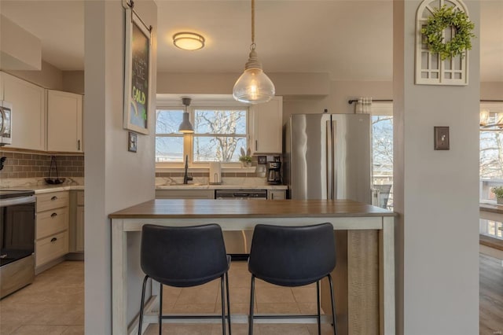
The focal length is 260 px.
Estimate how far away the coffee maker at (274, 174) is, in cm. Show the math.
Edge pixels: (274, 161), (274, 184)
Physical size ≈ 35.6 cm
Size in the image = 184 − 161 = 23 px
Depth = focal length × physical size / size in the image = 260 × 35.6 / 23 = 402.4 cm
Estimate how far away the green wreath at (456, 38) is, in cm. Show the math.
Edge pixels: (445, 3), (444, 60)
Physical size ≈ 31.2 cm
Size in the image = √((445 − 444)² + (60 − 3)²) = 57 px
Depth = focal length × physical size / size in the image = 260 × 31.2 / 57 = 142.3 cm
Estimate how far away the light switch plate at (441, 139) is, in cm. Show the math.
Edge pixels: (441, 126), (441, 150)
Physical size ≈ 13.7 cm
Size in the image = 150 − 126 = 24 px
Depth = focal length × physical size / size in the image = 260 × 13.7 / 24 = 148.4 cm
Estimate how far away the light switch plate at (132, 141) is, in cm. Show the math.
Edge pixels: (132, 132), (132, 152)
Physical size ≈ 14.0 cm
Size in the image = 152 − 132 = 20 px
Depth = focal length × physical size / size in the image = 260 × 14.0 / 20 = 182.0 cm
